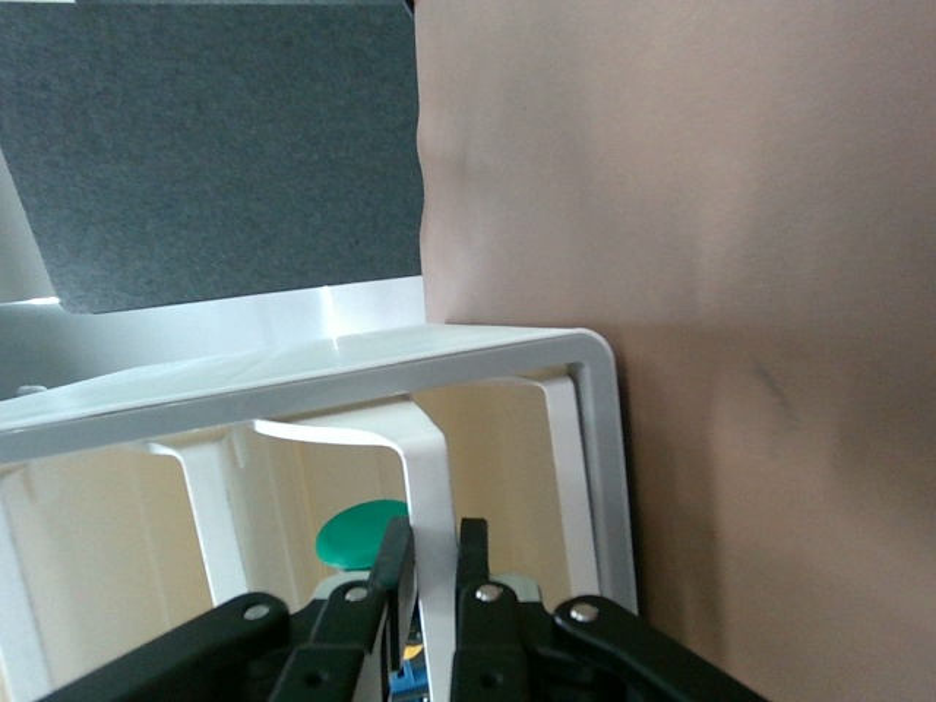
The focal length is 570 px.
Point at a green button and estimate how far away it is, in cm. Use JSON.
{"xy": [348, 540], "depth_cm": 19.7}
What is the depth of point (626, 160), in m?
0.20
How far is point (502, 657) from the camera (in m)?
0.09
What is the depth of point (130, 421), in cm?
18.0
